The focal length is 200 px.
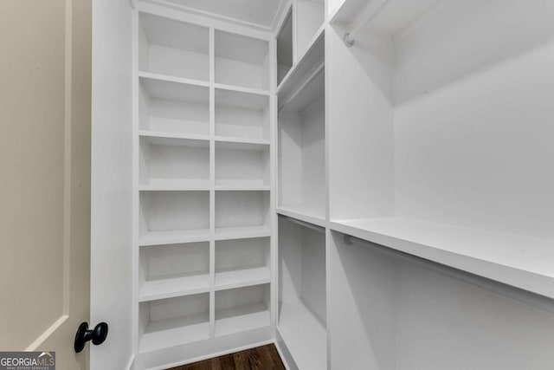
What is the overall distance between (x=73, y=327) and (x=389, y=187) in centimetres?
118

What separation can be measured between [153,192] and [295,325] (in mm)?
1500

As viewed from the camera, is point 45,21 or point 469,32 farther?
point 469,32

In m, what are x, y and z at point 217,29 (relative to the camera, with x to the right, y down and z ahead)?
(-0.43, -1.14, 1.48)

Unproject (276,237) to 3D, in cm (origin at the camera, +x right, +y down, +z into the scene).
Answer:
(0, 42, 162)

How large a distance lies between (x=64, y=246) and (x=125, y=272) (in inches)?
33.0

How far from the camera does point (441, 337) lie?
0.77 m

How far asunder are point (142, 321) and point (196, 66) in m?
1.99

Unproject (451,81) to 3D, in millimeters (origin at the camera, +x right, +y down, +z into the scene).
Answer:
(623, -368, 724)

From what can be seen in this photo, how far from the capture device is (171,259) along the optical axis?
1626 millimetres

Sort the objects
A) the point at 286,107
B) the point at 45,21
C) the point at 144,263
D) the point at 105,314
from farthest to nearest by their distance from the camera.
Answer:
the point at 286,107 → the point at 144,263 → the point at 105,314 → the point at 45,21

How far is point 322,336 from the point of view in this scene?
4.54 feet

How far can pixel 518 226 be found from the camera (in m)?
0.56

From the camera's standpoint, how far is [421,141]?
83 cm

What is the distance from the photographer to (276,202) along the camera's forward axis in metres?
1.62

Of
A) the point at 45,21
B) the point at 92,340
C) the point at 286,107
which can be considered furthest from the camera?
the point at 286,107

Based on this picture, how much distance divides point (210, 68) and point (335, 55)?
3.24 feet

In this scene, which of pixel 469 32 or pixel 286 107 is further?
pixel 286 107

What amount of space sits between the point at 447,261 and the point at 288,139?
150cm

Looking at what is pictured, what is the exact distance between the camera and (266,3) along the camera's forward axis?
1.39 metres

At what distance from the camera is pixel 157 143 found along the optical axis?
1.57 metres

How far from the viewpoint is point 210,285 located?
1.45 metres

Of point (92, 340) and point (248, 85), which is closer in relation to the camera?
point (92, 340)
